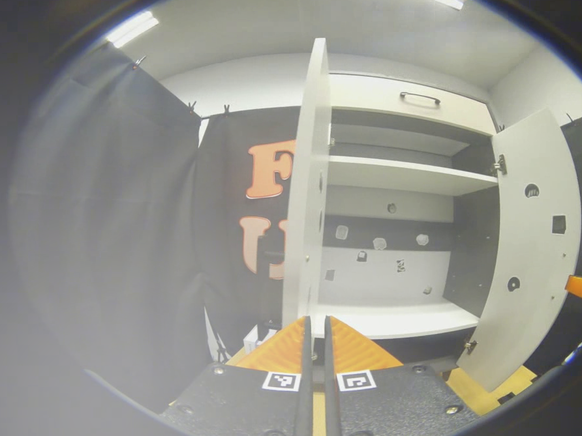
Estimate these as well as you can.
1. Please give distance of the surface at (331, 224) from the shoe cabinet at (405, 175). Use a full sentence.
Between the surface at (331, 224) and the shoe cabinet at (405, 175), the distance is 30.2 cm.
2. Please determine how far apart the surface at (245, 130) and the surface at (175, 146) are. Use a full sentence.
From the surface at (245, 130) to the surface at (175, 146) it is 37.6 cm.
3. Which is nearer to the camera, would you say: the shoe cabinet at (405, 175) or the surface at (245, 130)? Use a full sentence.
Of the shoe cabinet at (405, 175) and the surface at (245, 130), the lower depth value goes to the shoe cabinet at (405, 175).
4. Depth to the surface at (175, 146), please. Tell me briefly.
The depth of the surface at (175, 146) is 85.5 cm.
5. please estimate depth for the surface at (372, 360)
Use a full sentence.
The camera is separated from the surface at (372, 360) by 7.3 cm.
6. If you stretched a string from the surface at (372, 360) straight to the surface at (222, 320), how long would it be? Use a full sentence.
The estimated distance from the surface at (222, 320) to the surface at (372, 360) is 113.1 cm.
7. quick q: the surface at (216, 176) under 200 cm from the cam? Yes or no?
yes
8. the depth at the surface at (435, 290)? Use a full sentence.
Seen from the camera, the surface at (435, 290) lies at a depth of 56.4 cm.
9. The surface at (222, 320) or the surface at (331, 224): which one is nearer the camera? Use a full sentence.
In the depth comparison of the surface at (222, 320) and the surface at (331, 224), the closer one is the surface at (331, 224).
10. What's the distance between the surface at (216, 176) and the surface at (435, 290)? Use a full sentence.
The surface at (216, 176) and the surface at (435, 290) sit about 112.3 cm from each other.
